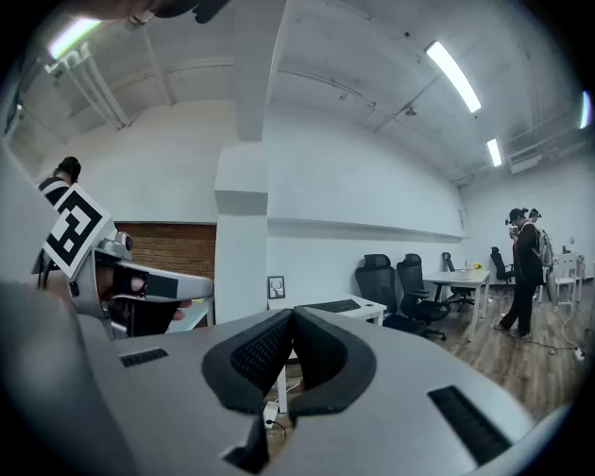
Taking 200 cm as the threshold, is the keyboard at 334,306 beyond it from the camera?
nope
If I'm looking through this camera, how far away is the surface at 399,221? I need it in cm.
165.1 cm
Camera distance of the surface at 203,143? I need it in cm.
111.4 cm
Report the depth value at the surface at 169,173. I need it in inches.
39.4 in
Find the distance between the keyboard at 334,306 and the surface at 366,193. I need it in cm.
131.1 cm
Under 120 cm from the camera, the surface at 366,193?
nope
